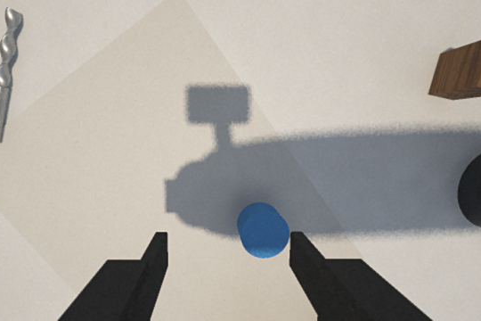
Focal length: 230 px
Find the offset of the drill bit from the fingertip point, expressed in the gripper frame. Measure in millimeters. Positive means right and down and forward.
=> (-196, -114, 89)
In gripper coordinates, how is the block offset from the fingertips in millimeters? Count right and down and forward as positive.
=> (209, -119, 71)
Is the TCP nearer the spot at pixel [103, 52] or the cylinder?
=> cylinder
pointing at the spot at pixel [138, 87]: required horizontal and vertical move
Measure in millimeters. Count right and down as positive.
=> (-79, -109)
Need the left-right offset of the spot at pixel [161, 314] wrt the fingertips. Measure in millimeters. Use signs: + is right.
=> -65
